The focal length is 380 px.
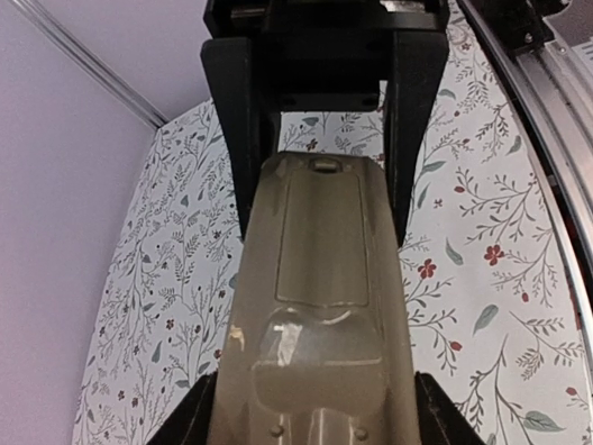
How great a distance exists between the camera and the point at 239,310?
0.316 ft

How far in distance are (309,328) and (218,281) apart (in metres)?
0.414

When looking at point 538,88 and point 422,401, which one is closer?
point 422,401

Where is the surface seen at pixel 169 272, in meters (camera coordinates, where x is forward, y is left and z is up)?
(0.559, 0.194, -0.077)

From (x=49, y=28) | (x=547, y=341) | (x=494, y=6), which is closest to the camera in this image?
(x=547, y=341)

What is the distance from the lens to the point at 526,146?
0.330m

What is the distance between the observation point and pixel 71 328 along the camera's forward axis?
592 millimetres

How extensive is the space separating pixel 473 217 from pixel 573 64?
226 mm

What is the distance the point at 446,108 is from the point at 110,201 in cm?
66.3

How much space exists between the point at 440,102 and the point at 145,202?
0.563m

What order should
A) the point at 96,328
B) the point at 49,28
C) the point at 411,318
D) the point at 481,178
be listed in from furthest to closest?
the point at 49,28
the point at 96,328
the point at 481,178
the point at 411,318

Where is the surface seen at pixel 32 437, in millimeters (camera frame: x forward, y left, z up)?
(458, 432, -356)

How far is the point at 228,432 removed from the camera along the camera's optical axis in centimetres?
7.5

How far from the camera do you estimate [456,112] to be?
15.72 inches

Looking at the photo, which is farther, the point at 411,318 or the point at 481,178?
the point at 481,178

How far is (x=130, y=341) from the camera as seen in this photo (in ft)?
1.750

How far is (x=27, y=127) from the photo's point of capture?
60.2 cm

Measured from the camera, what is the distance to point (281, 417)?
7.4cm

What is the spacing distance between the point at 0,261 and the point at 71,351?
0.649ft

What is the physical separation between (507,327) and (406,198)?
0.210m

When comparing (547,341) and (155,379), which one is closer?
(547,341)

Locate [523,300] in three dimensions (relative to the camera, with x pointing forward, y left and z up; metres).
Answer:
(0.271, -0.184, -0.066)

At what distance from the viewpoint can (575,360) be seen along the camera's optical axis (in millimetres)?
224
